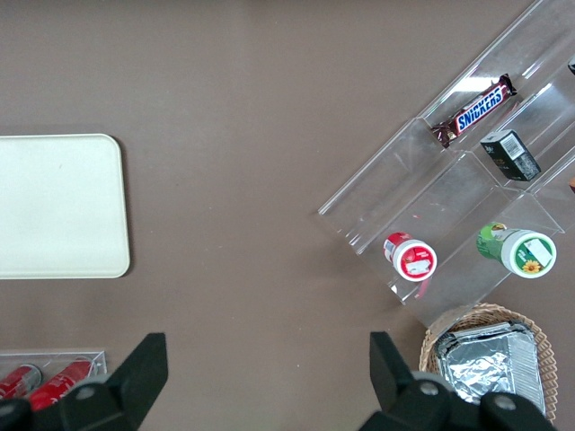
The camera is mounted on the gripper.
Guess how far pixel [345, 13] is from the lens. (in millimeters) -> approx. 571 mm
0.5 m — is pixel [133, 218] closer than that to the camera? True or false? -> false
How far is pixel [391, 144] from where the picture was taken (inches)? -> approx. 23.4 in
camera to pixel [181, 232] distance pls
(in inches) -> approx. 24.9 in
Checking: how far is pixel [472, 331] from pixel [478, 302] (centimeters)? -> approx. 5.2 cm
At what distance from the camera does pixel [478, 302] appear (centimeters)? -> approx. 55.4 cm
